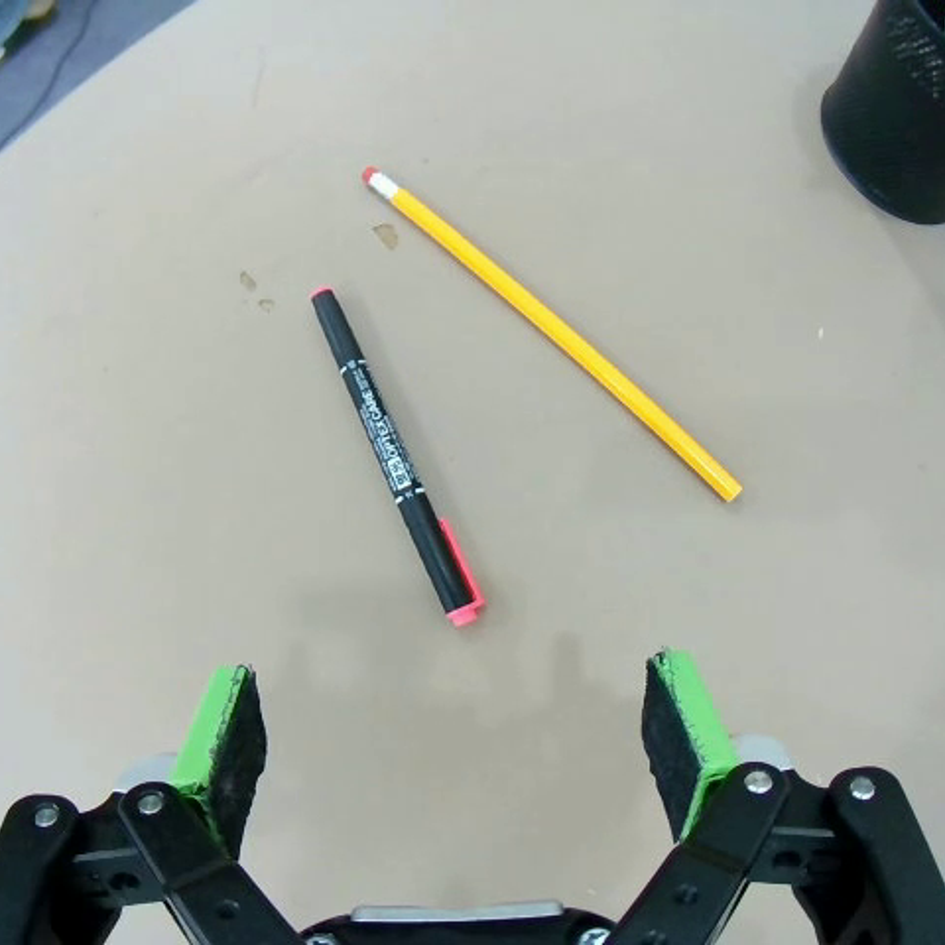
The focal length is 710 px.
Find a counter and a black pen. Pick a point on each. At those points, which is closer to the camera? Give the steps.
Counter: at (97, 495), depth ≈ 27.5 cm
Black pen: at (392, 459), depth ≈ 24.8 cm
Compare the depths: 24.8 < 27.5
Answer: black pen
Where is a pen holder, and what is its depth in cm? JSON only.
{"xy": [940, 123], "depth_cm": 17.5}
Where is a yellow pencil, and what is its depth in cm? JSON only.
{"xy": [558, 335], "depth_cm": 24.8}
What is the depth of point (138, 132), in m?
0.293
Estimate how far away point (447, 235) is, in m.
0.258
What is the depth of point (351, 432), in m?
0.261
